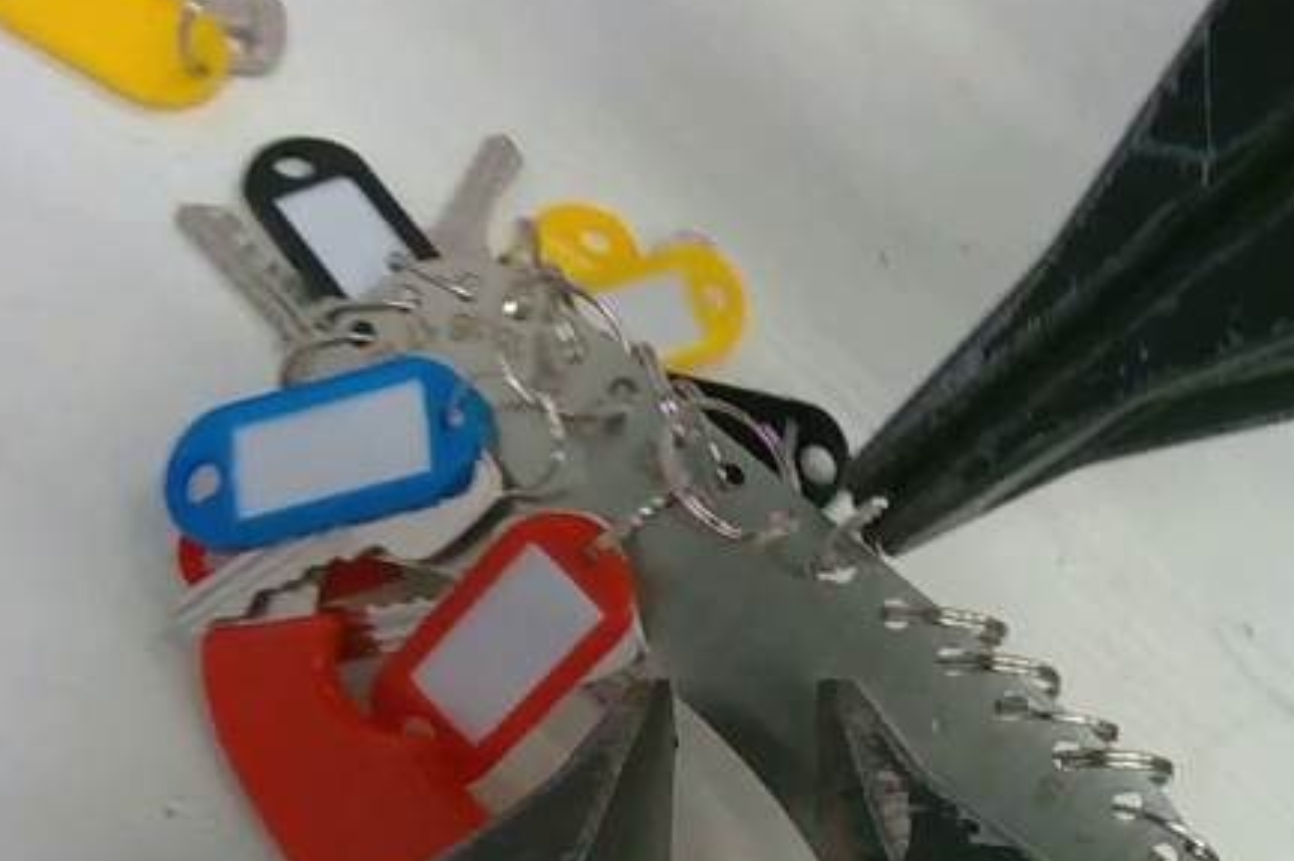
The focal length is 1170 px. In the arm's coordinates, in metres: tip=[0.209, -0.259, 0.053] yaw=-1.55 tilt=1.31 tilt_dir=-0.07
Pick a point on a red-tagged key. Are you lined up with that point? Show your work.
Red-tagged key: at (533, 617)
Going straight down, the gripper lands at: (717, 726)
Error right in the image ~ -0.026 m
Error up in the image ~ 0.013 m
Image right, in the arm's axes = (cos(yaw), sin(yaw)) = (cos(-1.55), sin(-1.55)) = (0.021, -1.000)
Image up, in the arm's axes = (-sin(yaw), cos(yaw)) = (1.000, 0.021)
Move = error right * image right + error up * image up = -0.026 * (0.021, -1.000) + 0.013 * (1.000, 0.021) = (0.012, 0.026) m
Goal = tip + move = (0.209, -0.259) + (0.012, 0.026) = (0.221, -0.233) m
Distance to move = sqrt(0.012**2 + 0.026**2) = 0.029 m
Lined up (within 0.02 m)? 0.029 >= 0.02, so no
